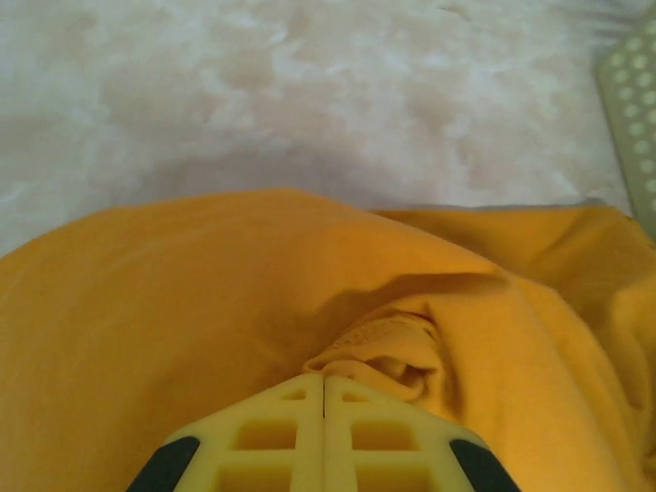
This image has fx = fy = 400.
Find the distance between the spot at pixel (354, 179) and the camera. About 0.27 metres.
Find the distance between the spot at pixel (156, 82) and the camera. About 0.26 metres.
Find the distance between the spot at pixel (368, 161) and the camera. About 0.27 metres.
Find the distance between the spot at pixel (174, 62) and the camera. About 0.26 metres.
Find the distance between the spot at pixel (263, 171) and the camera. About 0.26 metres.
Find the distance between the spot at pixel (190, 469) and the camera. About 0.06 metres.
